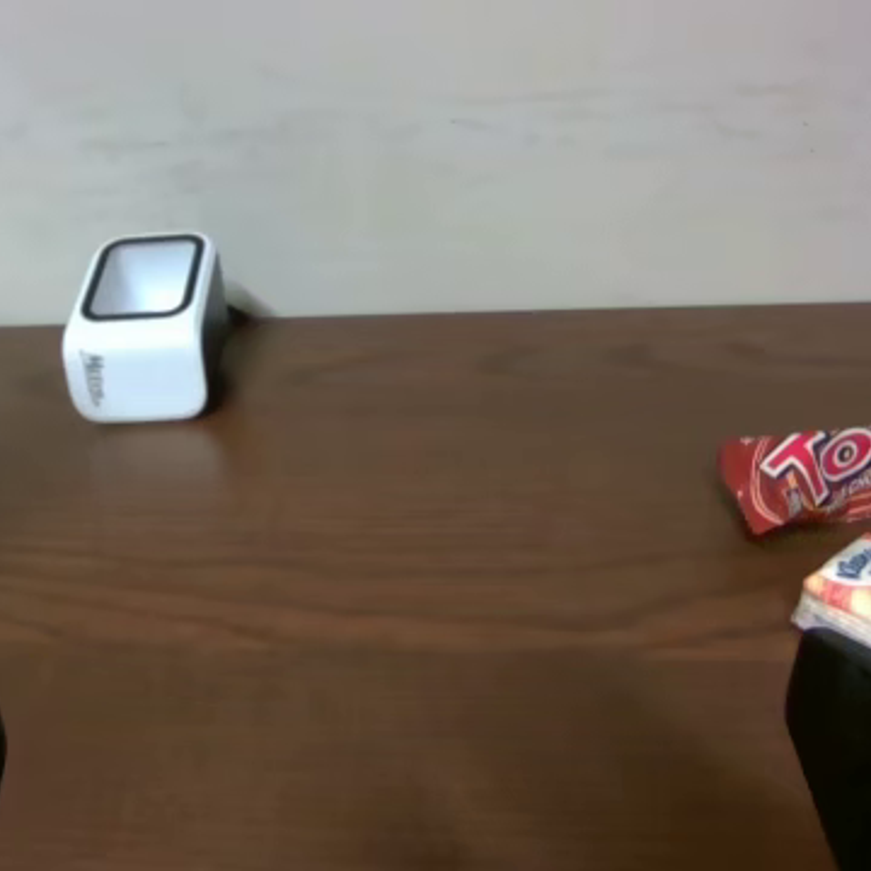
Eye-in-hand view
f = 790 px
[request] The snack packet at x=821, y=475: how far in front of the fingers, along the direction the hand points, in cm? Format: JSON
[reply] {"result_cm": 23.7}
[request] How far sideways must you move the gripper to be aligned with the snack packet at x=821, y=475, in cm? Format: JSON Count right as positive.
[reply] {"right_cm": 19.8}
